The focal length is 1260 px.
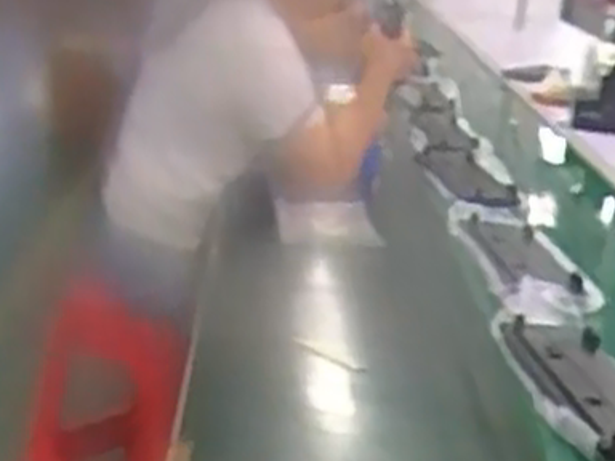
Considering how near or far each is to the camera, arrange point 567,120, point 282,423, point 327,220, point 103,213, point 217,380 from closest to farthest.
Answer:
point 282,423, point 217,380, point 327,220, point 103,213, point 567,120

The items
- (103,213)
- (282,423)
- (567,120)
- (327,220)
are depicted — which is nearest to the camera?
(282,423)

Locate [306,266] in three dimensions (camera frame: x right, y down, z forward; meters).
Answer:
(-0.001, 0.047, 1.651)

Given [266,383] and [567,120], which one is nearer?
[266,383]

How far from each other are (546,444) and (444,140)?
1.221m

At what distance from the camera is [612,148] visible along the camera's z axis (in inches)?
105.22

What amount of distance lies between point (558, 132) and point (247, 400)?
5.546ft

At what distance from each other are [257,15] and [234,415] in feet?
2.704

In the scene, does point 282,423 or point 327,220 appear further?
point 327,220

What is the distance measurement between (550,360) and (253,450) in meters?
0.402

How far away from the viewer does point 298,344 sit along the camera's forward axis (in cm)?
130.7

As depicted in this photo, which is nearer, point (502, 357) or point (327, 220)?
point (502, 357)

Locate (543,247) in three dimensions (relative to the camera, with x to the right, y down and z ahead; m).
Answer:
(0.331, 0.024, 1.755)

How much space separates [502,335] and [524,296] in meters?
0.053

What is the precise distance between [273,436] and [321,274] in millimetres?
507

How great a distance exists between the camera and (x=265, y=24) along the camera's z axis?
1.885 meters

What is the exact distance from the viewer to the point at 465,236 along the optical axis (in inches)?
73.63

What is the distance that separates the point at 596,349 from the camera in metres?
1.426

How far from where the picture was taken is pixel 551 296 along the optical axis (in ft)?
4.819

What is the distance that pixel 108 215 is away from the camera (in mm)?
2504

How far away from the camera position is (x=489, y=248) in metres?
1.807

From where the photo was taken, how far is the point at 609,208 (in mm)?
2534

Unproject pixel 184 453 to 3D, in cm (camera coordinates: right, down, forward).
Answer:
(-10.4, 19.2, 110.6)
